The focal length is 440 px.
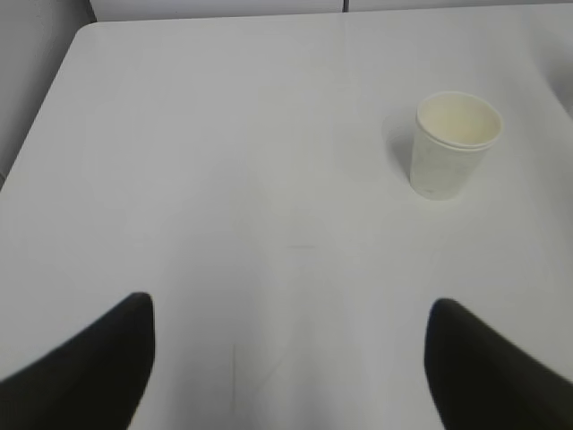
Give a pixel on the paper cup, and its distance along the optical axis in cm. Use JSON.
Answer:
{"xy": [453, 145], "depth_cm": 36.3}

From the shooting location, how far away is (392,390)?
320 millimetres

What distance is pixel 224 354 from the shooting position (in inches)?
13.36

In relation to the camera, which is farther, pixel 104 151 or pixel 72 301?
pixel 104 151

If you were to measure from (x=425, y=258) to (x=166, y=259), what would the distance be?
0.758ft

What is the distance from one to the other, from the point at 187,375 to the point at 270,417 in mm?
69

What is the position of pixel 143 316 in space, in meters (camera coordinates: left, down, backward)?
(0.035, 0.029, -0.110)

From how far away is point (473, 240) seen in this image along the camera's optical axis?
40.3cm

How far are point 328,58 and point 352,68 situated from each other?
0.040 metres

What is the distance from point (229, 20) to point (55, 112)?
29.5 centimetres

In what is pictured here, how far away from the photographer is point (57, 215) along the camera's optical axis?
0.433m

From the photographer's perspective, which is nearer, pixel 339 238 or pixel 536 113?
pixel 339 238

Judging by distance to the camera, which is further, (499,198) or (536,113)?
(536,113)

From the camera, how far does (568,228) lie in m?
0.410

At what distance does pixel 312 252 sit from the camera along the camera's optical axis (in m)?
0.399

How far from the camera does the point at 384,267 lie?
1.270ft

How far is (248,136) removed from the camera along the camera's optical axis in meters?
0.505

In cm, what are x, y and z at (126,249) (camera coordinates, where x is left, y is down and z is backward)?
(14.6, 4.5, -40.5)
